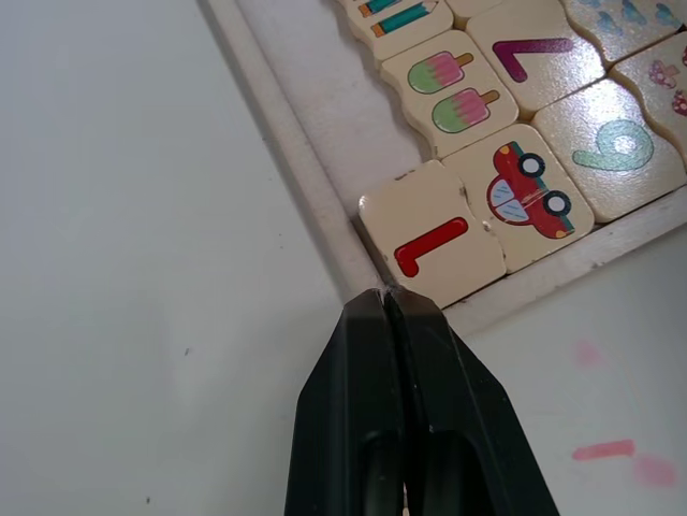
What is the true 3D distance from point x=466, y=185 to point x=308, y=294 in m? No need to be exact. Just the number. 0.05
At what distance from the camera does point x=368, y=229 appear in m? No need to be exact. Just the number. 0.11
How far is point x=333, y=63 from me, looking through this camera in m? No need to be exact. Just the number. 0.13
Compute the depth of point x=466, y=185 in camera coordinates. [m] No need to be exact. Just the number. 0.11
